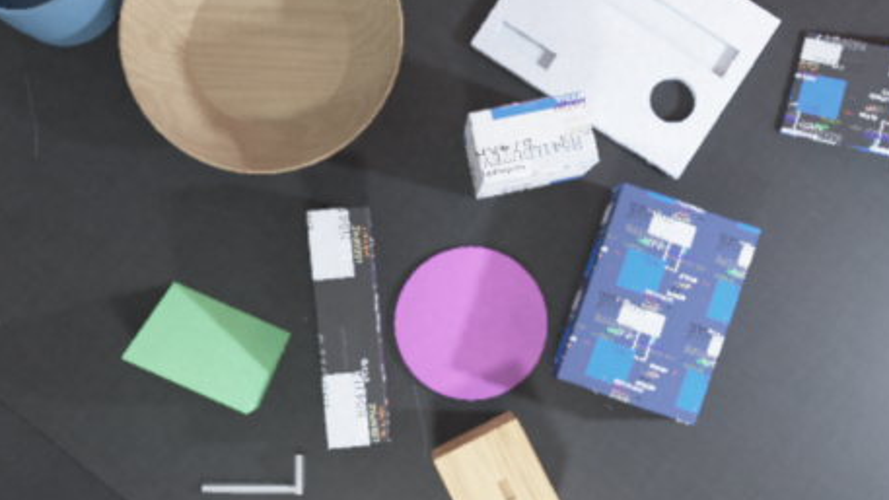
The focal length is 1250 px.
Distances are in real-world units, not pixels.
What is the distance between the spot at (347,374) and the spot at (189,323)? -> 11.0 centimeters.
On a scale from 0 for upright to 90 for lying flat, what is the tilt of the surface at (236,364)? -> 44 degrees.
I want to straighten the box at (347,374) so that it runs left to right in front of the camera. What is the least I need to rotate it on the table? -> 84 degrees.
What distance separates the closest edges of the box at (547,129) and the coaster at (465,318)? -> 3.2 centimeters.
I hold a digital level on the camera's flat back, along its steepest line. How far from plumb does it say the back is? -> 87 degrees.
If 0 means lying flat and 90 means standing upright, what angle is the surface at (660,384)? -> 0 degrees.
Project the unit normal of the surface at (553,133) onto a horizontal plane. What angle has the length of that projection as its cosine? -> 90 degrees.
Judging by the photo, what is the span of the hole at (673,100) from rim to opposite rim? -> 3.1 centimeters.
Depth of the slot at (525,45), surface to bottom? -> 0.6 centimeters.
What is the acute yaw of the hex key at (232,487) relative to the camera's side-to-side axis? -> 0 degrees.
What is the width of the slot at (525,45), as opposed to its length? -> 1.3 centimeters.
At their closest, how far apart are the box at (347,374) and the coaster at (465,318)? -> 1.0 centimeters.
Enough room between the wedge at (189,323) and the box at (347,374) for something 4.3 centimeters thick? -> Nope.
